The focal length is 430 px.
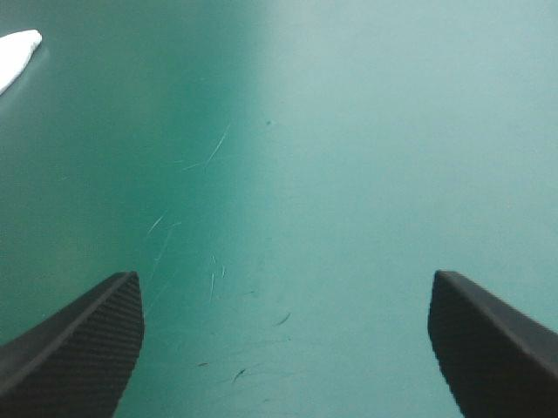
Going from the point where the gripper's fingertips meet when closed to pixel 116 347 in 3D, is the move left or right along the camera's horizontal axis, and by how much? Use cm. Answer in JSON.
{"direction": "left", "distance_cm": 4.1}

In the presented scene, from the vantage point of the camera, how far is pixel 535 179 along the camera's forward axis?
269 mm

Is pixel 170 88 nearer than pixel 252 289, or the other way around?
pixel 252 289

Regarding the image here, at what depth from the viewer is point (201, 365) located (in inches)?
8.23

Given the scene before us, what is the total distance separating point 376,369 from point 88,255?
17.3 centimetres

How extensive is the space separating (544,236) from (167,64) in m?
0.32

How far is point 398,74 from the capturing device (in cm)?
35.4

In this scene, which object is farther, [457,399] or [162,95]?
[162,95]

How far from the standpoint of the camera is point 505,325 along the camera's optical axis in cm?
8.8

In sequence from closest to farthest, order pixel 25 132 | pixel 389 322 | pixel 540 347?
pixel 540 347 → pixel 389 322 → pixel 25 132

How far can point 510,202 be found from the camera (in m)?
0.26

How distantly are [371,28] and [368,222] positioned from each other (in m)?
0.23

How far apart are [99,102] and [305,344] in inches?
10.45

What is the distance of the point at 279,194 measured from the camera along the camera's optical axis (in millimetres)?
277

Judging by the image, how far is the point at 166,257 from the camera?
0.25 m

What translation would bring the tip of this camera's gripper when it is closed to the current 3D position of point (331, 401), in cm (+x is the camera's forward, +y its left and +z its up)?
(7.2, -2.3, -6.3)

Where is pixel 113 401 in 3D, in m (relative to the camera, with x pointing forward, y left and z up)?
(0.105, 0.040, -0.051)

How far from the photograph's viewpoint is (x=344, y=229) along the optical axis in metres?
0.26

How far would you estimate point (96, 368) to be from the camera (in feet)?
0.31

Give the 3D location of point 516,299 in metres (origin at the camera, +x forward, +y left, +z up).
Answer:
(0.219, -0.120, -0.056)

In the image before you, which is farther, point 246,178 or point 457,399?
point 246,178

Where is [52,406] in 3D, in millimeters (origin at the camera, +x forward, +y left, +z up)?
(78, 41, -39)

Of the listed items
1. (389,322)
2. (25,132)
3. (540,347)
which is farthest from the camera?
(25,132)

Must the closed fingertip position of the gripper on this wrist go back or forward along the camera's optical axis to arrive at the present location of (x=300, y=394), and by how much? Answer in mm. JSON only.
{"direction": "forward", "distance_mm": 75}

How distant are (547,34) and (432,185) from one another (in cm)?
21.6

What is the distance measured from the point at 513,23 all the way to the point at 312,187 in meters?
0.27

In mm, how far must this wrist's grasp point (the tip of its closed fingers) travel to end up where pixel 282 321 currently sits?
104
